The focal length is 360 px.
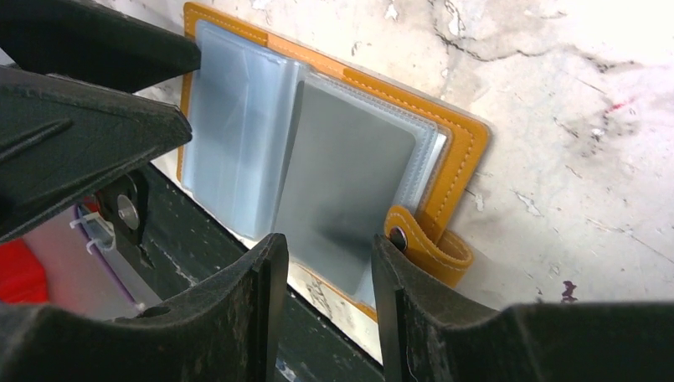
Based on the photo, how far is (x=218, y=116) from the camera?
0.605ft

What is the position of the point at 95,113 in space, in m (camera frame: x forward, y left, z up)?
(0.120, 0.080, 0.026)

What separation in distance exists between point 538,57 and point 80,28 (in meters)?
0.18

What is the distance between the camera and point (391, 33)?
0.13m

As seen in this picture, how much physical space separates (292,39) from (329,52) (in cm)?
2.0

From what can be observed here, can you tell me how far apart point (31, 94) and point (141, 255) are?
0.745 ft

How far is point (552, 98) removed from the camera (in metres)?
0.10

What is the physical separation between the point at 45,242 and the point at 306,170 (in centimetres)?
53.6

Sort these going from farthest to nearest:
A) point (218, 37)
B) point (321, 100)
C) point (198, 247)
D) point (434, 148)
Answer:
point (198, 247) > point (218, 37) > point (321, 100) > point (434, 148)

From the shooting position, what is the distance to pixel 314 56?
0.15 meters

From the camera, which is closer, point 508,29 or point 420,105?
point 508,29

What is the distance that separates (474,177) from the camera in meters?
0.12

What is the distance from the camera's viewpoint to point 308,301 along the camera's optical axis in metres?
0.20

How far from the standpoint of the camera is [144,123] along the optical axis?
127 millimetres

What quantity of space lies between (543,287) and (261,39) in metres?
0.15

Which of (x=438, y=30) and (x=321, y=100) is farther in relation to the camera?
(x=321, y=100)

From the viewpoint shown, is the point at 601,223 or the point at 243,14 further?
the point at 243,14

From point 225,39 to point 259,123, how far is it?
4.2 centimetres

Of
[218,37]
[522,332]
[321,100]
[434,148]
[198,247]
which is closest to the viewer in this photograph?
[522,332]

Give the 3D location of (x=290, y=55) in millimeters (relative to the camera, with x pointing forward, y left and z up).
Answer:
(154, 19, 57)

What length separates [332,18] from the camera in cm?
13.9

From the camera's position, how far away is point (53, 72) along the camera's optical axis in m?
0.17

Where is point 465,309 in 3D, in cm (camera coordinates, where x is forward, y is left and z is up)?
(7.3, -2.6, -2.4)
